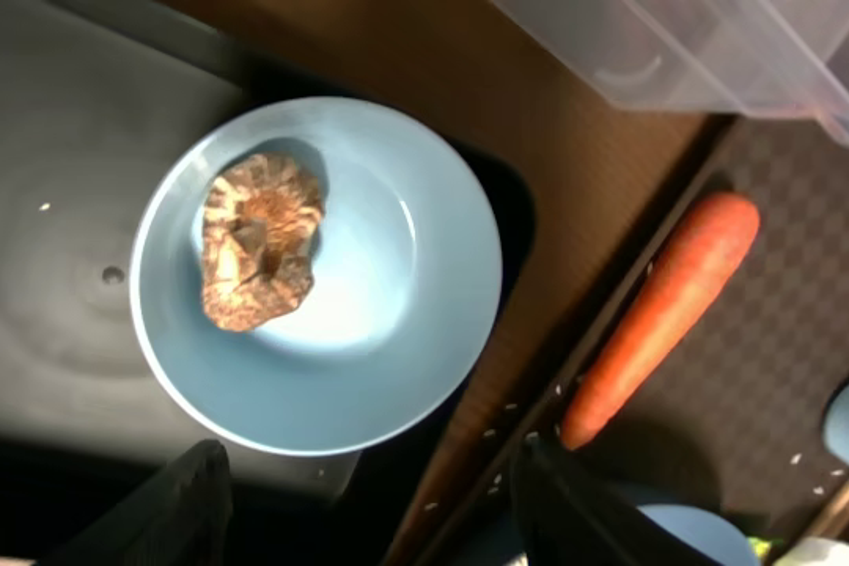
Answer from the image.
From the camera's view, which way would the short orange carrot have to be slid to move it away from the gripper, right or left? right
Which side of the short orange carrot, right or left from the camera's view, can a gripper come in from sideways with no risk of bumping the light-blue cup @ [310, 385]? right
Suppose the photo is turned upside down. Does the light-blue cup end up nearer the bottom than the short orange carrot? no
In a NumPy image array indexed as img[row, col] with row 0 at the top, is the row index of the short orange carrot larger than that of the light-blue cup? no
